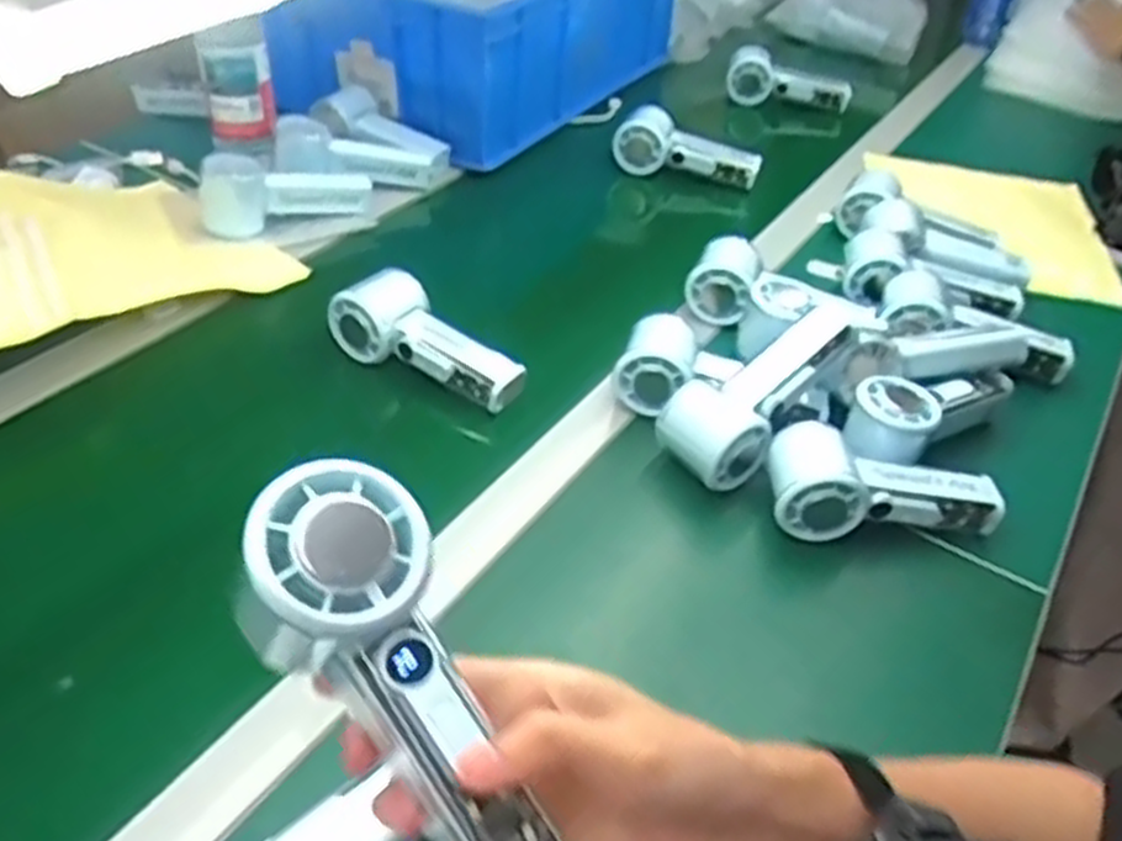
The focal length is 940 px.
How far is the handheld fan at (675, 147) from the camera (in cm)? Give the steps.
Endpoints: (619, 125), (750, 189)
Physical size ≈ 15.4 cm
Size in pixels = sqrt((750 - 619)^2 + (189 - 125)^2) = 146 px
Depth = focal length * physical size / size in pixels = 940 * 15.4 / 146 = 99.2 cm
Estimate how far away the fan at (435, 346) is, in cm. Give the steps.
Endpoints: (344, 289), (497, 414)
Physical size ≈ 14.8 cm
Size in pixels = sqrt((497 - 344)^2 + (414 - 289)^2) = 198 px
Depth = focal length * physical size / size in pixels = 940 * 14.8 / 198 = 70.3 cm
